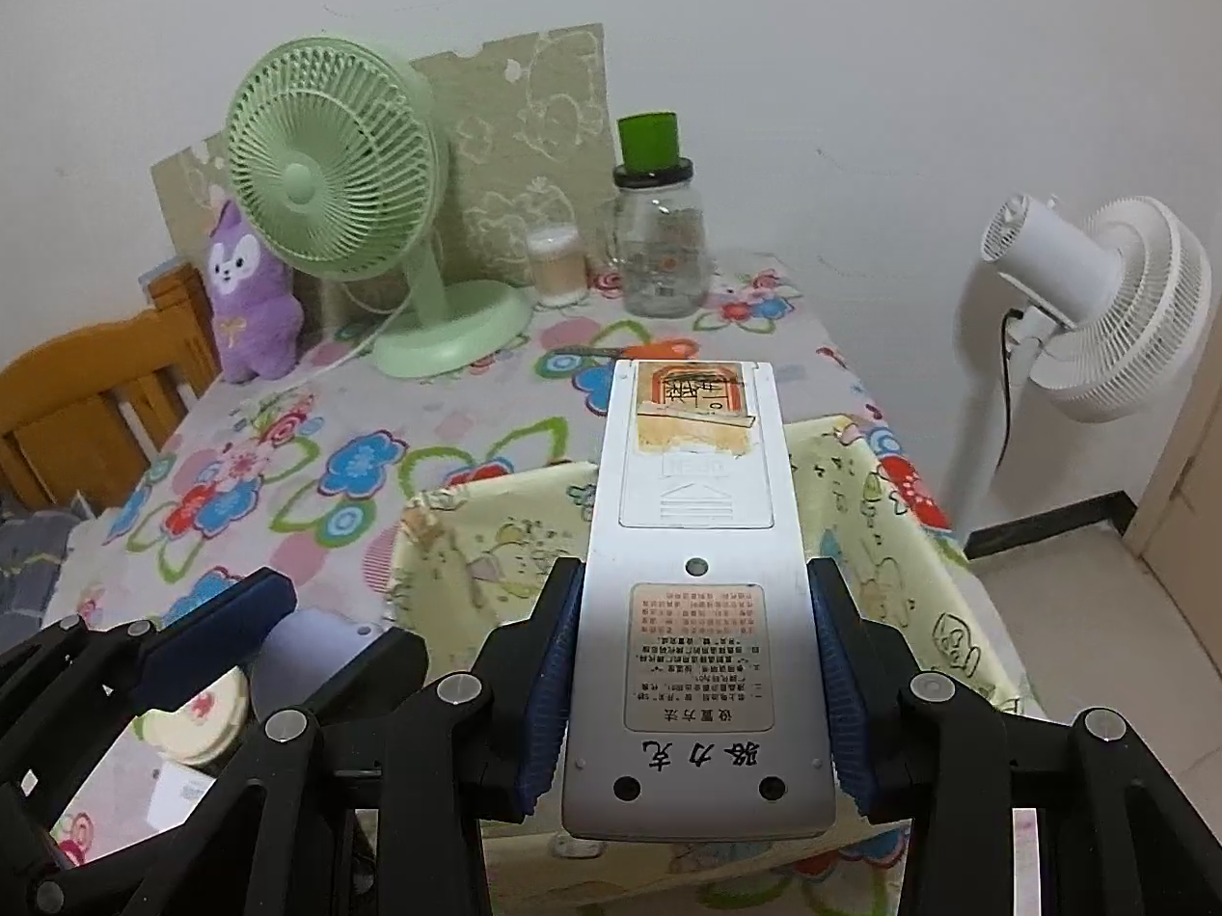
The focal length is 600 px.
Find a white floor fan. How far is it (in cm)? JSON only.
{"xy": [1096, 312], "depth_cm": 54.4}
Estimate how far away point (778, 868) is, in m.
0.186
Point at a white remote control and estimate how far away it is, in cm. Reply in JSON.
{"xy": [693, 535], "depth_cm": 11.7}
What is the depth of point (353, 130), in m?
0.335
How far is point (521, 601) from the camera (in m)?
0.268
